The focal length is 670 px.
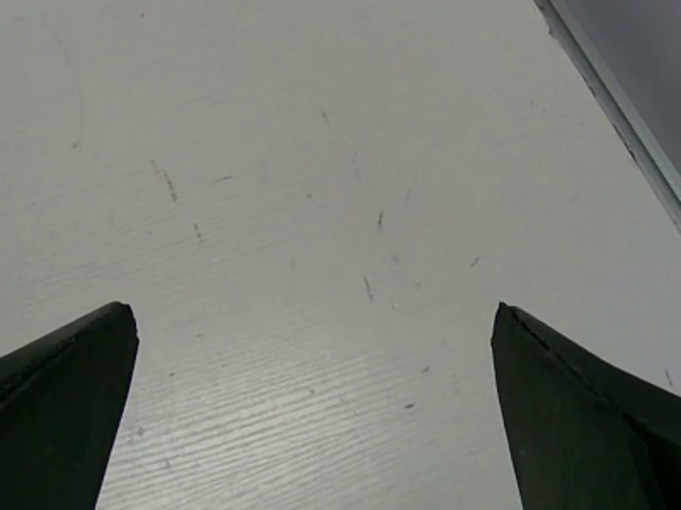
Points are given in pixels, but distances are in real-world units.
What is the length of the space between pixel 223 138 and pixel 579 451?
353mm

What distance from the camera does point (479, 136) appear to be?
0.42 m

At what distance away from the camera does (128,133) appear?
418 mm

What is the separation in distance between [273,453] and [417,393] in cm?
8.2

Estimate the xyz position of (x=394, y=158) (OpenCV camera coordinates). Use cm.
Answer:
(3.3, -6.0, 41.4)

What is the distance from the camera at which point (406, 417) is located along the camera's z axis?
1.150 feet

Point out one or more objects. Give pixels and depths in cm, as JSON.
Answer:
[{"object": "rail", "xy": [647, 155], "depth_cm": 44.1}]

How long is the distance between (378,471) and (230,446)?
0.08 metres

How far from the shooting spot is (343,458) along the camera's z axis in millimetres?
342

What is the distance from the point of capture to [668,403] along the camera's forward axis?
91mm

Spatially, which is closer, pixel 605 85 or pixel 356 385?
pixel 356 385

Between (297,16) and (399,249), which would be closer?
(399,249)

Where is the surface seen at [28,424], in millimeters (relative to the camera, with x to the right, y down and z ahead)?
(-46, 25, 98)

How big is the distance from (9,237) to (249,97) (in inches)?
6.63

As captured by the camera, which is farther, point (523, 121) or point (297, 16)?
point (297, 16)

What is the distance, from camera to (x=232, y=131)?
0.42 m

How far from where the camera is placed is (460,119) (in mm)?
427

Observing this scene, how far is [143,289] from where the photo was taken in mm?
377
